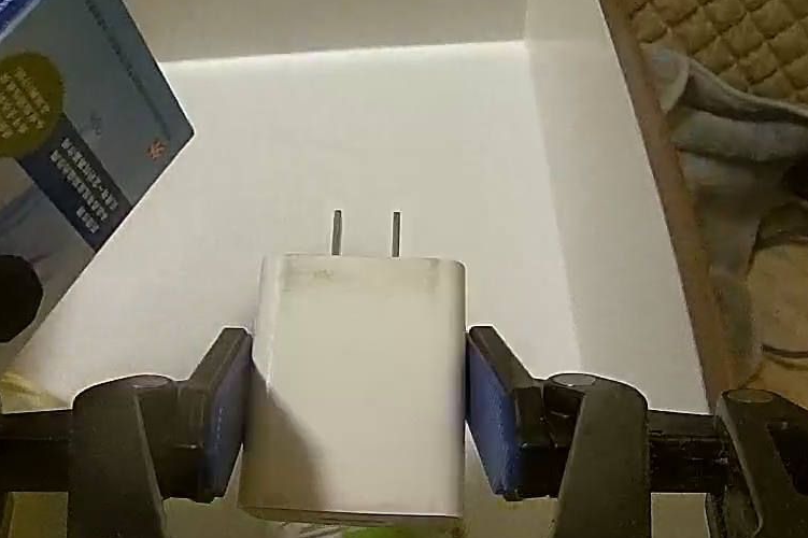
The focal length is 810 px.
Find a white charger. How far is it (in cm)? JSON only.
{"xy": [356, 381], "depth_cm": 12.6}
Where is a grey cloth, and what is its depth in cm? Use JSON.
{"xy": [745, 152], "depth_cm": 56.2}
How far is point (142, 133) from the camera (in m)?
0.185
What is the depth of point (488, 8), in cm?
35.3
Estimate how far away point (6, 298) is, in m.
0.151
